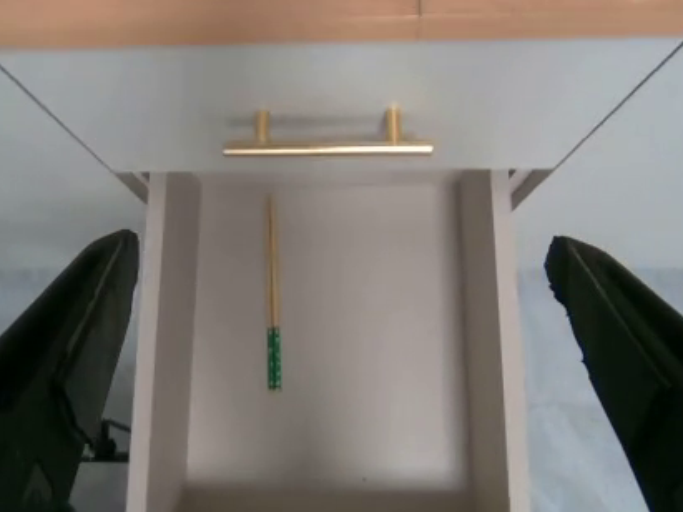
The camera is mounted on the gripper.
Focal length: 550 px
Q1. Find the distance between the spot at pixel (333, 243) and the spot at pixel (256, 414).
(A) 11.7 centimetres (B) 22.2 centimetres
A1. B

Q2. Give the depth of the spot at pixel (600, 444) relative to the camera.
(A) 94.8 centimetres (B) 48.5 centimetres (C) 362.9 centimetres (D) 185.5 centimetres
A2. A

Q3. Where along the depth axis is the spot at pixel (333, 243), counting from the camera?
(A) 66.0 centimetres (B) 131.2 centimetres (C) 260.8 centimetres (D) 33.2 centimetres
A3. A

